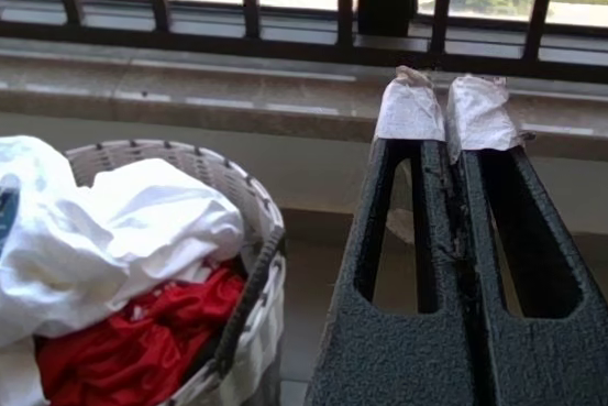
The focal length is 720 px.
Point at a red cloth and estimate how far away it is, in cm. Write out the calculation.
Location: (117, 364)
Edge pixels: (124, 308), (166, 398)
Size in the image = √((166 − 124)² + (398 − 308)²) = 99 px
Real size ≈ 8.6 cm
Depth = focal length × real size / size in the image = 720 × 8.6 / 99 = 62.5 cm
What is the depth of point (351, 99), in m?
0.97
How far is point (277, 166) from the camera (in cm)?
102.8
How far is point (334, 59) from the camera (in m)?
0.97
